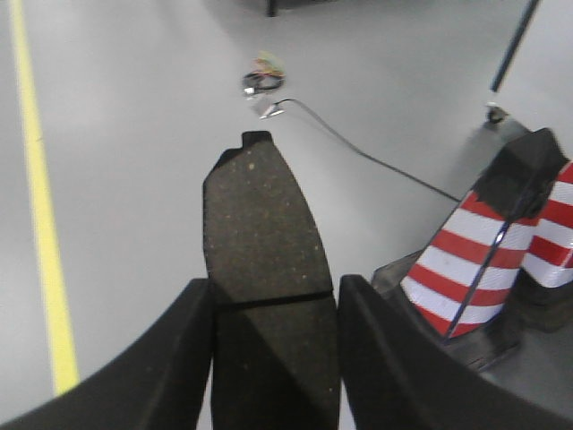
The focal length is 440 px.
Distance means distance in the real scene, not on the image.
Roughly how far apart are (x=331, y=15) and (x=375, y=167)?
1246 mm

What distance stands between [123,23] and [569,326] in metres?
2.37

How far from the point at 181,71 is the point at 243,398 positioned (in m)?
2.12

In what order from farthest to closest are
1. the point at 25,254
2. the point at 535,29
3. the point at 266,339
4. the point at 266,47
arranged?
the point at 266,47, the point at 535,29, the point at 25,254, the point at 266,339

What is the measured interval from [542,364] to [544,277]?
9.08 inches

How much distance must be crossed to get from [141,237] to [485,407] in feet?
4.66

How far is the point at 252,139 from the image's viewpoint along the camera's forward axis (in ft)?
0.51

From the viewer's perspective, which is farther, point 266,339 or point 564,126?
point 564,126

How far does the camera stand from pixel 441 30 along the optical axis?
2.44m

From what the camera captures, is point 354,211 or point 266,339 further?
point 354,211

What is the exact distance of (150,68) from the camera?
6.862ft

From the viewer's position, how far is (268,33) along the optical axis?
2367 mm

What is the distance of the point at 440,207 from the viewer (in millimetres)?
1558

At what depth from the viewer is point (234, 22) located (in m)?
2.43

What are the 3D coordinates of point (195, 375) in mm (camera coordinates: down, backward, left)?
(43, -106, 19)

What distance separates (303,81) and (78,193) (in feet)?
3.64

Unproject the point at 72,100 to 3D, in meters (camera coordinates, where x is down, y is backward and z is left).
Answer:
(-0.403, -1.892, 0.868)

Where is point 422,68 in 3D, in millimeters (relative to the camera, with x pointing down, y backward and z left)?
(-623, -2179, -713)

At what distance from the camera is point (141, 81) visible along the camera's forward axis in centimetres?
201.1

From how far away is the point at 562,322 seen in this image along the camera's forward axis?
1243mm

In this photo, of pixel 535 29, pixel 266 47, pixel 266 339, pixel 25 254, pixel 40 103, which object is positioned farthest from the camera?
pixel 266 47

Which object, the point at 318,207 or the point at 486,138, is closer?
the point at 318,207

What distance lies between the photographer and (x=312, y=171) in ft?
5.45
